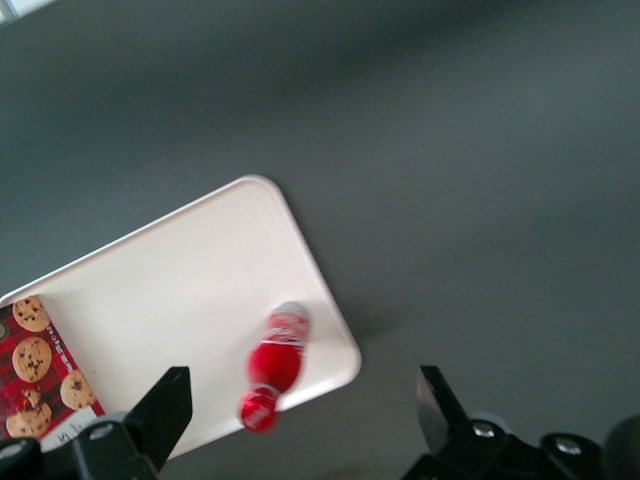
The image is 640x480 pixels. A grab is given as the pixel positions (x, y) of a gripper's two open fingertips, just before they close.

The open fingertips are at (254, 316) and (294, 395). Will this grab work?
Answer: No

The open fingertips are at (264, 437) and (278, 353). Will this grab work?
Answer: Yes

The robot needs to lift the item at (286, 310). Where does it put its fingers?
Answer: [[238, 373], [298, 391]]

